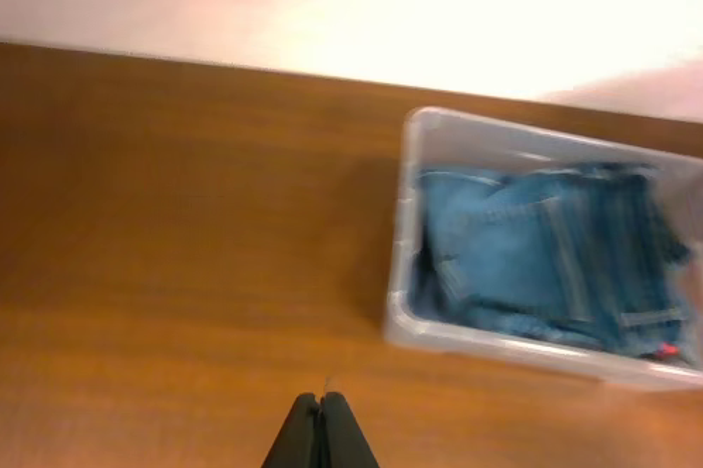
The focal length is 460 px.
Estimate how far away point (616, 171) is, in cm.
54.7
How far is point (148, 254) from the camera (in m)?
0.581
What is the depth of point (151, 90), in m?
0.694
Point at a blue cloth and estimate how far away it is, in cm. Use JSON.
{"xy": [552, 254], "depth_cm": 51.5}
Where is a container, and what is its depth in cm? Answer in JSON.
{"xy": [452, 138], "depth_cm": 57.1}
